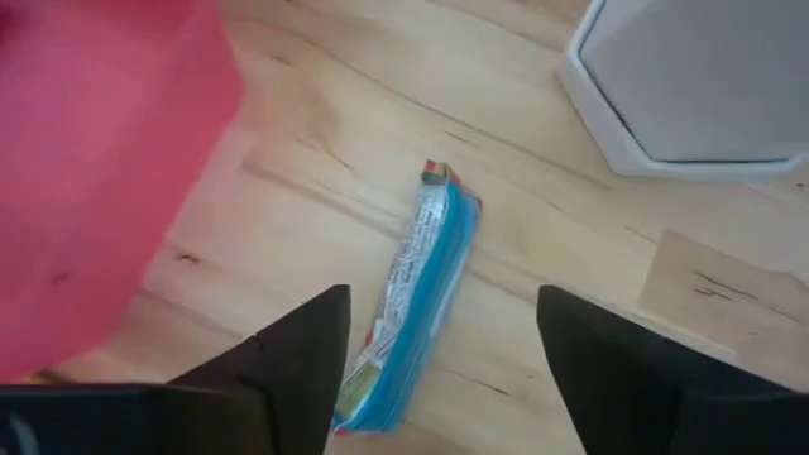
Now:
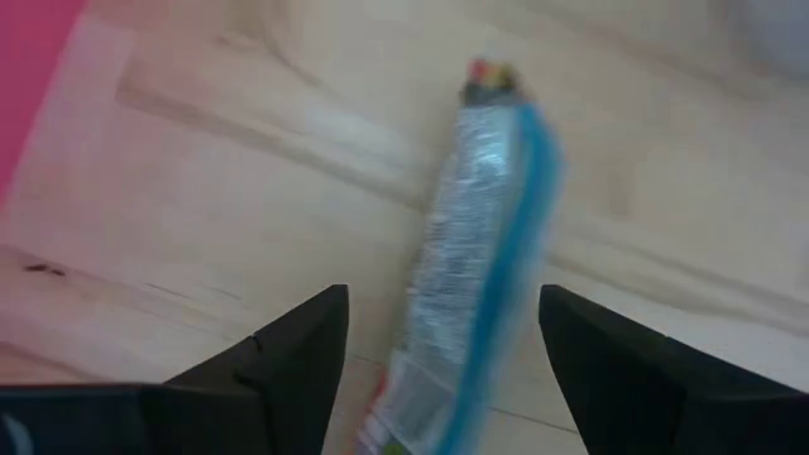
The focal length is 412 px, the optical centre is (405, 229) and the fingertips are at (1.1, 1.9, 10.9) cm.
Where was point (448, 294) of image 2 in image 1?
[406, 282]
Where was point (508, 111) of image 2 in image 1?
[444, 187]
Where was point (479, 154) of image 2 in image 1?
[428, 208]
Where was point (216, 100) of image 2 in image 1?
[294, 173]
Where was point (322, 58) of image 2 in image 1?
[352, 153]
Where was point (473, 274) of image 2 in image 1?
[419, 272]
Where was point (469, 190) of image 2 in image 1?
[421, 226]
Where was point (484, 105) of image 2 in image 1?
[433, 184]
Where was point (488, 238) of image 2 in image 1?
[427, 252]
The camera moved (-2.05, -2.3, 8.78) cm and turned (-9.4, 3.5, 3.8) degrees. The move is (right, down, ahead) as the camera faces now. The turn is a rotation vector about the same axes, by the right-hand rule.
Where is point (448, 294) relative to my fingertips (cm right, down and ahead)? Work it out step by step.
In image 1: (406, 282)
Lens distortion: small
Corrected for the turn = (406, 282) rotated by (9.4, -3.5, -3.8) degrees = (382, 215)
Disparity in y = 215 - 294 = -79 px
Pixels from centre = 215 - 229 = -14 px
Depth = (focal length · move down - pixels from centre · move ahead) / disparity = (412 · (-2.3) - (-14) · 8.78) / (-79) = (-947.6 - (-122.92)) / (-79) = -824.68 / (-79) = 10.4 cm
Right of the camera = (x - centre x) · depth / focal length = (448 - 405) · 10.4 / 412 = 1.1 cm
Down from the camera = (y - centre y) · depth / focal length = (294 - 229) · 10.4 / 412 = 1.6 cm
Offset = (right, down, depth) - fingertips = (1.1, 1.6, 10.4) - (1.1, 1.9, 10.9) = (0.0, -0.3, -0.5) cm
Is that point where the fingertips would close? yes
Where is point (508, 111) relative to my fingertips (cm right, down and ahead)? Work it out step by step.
In image 1: (444, 187)
Lens distortion: small
Corrected for the turn = (444, 187) rotated by (9.4, -3.5, -3.8) degrees = (414, 115)
Disparity in x = 414 - 508 = -94 px
Pixels from centre = 414 - 405 = 9 px
Depth = (focal length · move right - pixels from centre · move ahead) / disparity = (412 · (-2.05) - 9 · 8.78) / (-94) = (-844.6 - 79.02) / (-94) = -923.62 / (-94) = 9.8 cm
Right of the camera = (x - centre x) · depth / focal length = (508 - 405) · 9.8 / 412 = 2.5 cm
Down from the camera = (y - centre y) · depth / focal length = (111 - 229) · 9.8 / 412 = -2.8 cm
Offset = (right, down, depth) - fingertips = (2.5, -2.8, 9.8) - (1.1, 1.9, 10.9) = (1.4, -4.7, -1.1) cm
Is that point where the fingertips would close? no
